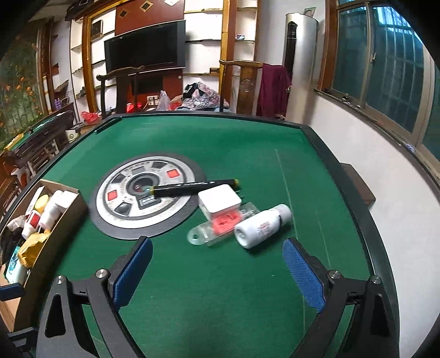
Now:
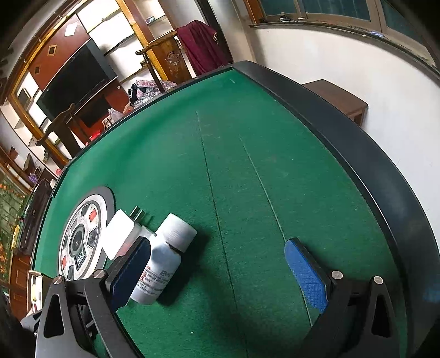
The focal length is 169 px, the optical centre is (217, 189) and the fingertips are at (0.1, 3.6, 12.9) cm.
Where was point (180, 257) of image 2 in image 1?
[279, 228]
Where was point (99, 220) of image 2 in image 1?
[184, 181]
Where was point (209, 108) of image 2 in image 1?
[285, 152]
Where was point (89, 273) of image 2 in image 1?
[163, 216]
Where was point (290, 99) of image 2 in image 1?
[338, 175]
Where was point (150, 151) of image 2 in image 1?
[235, 156]
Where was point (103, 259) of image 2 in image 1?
[189, 211]
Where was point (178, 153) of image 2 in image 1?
[262, 171]
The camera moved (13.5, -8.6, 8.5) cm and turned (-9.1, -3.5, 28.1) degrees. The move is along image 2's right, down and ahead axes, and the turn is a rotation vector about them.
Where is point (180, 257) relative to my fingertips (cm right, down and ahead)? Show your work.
In image 1: (279, 228)
Lens distortion: too large to triangulate
Depth by eye ≈ 13.5 cm
Right of the camera ≈ -3.1 cm
Down from the camera ≈ 5.8 cm
Offset = (right, down, depth) − fingertips = (-3.1, 5.8, 13.5) − (0.1, 3.6, 12.9) = (-3.2, 2.2, 0.6) cm
If I closed now, would that point be between the fingertips? no
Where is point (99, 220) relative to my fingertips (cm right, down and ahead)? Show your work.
In image 1: (184, 181)
Lens distortion: too large to triangulate
Depth by eye ≈ 21.9 cm
Right of the camera ≈ -18.8 cm
Down from the camera ≈ 5.0 cm
Offset = (right, down, depth) − fingertips = (-18.8, 5.0, 21.9) − (0.1, 3.6, 12.9) = (-18.9, 1.4, 9.0) cm
If I closed now, would that point be between the fingertips? no
